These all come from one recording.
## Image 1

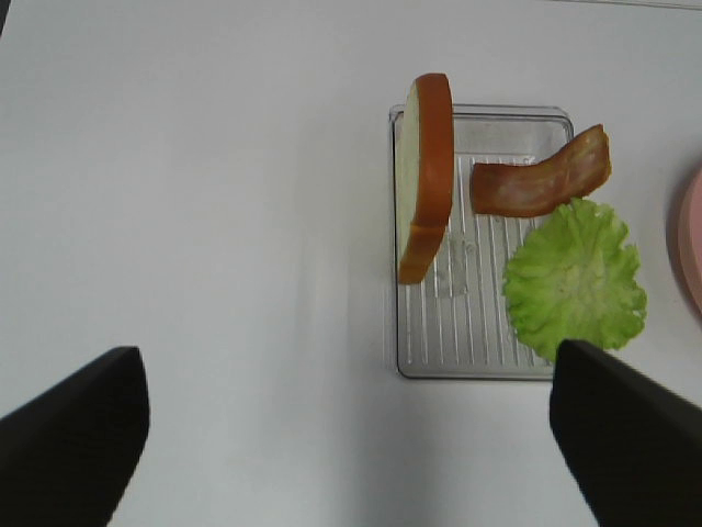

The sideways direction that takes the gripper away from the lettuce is left.
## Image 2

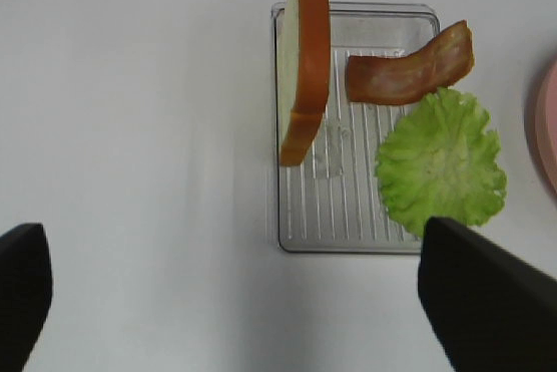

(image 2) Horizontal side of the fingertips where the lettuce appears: right
